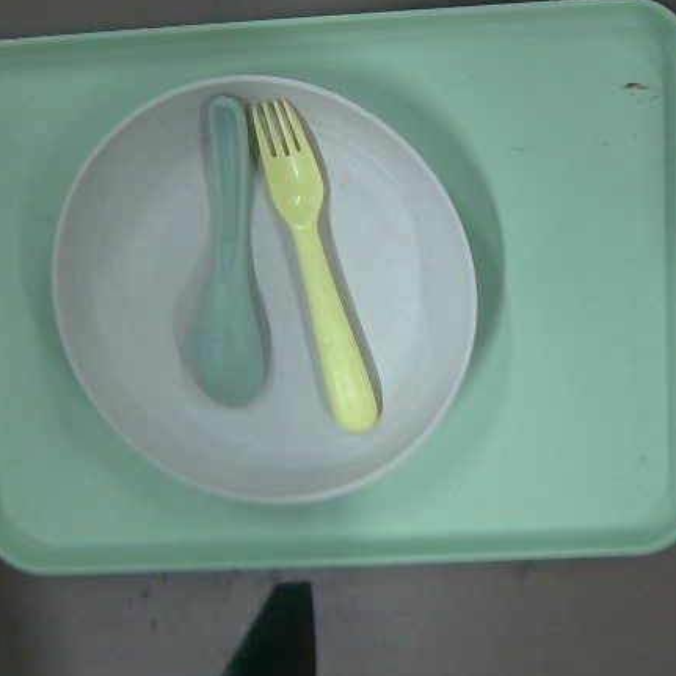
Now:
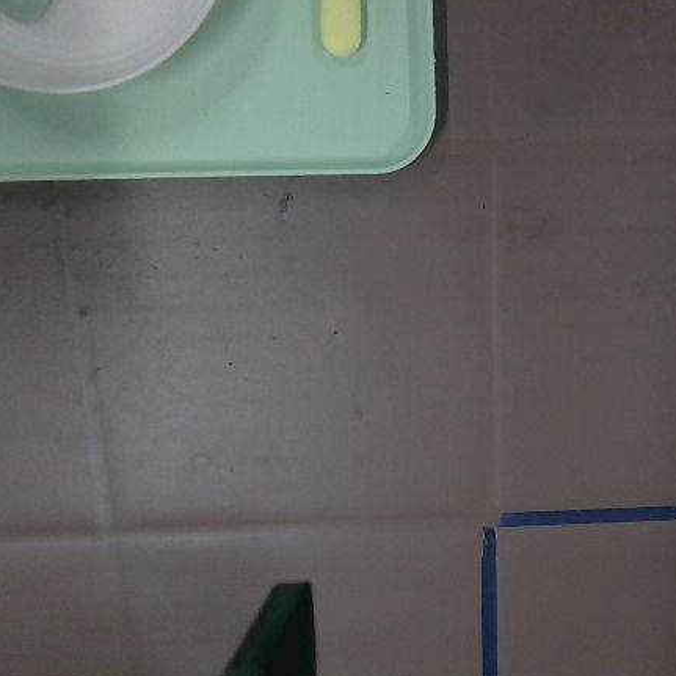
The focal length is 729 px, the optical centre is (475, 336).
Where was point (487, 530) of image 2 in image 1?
out of view
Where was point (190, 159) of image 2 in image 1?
[424, 531]
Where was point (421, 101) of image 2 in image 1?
out of view
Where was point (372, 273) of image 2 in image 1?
[619, 639]
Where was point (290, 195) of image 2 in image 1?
[532, 564]
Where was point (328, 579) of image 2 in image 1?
out of view
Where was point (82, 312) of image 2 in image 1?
out of view
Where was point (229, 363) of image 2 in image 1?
out of view
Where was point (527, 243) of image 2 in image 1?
out of view
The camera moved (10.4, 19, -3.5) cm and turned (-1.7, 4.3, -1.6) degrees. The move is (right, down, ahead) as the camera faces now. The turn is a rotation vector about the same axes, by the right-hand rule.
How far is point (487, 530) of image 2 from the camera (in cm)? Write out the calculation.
Same point in image 1: out of view, so can't triangulate
Depth ≈ 47.5 cm
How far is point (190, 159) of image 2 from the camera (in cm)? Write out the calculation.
Same point in image 1: (424, 531)
Lens distortion: small
Without the rotation = (424, 531) rotated by (1.7, -4.3, 1.6) degrees = (364, 507)
Disparity in y = 507 − 159 = 348 px
Pixels from centre = 507 − 336 = 171 px
Depth = (focal length × move down − pixels from centre × move ahead) / disparity = (729 × 19 − 171 × (-3.5)) / 348 = (13851 − (-598.5)) / 348 = 14449.5 / 348 = 41.5 cm
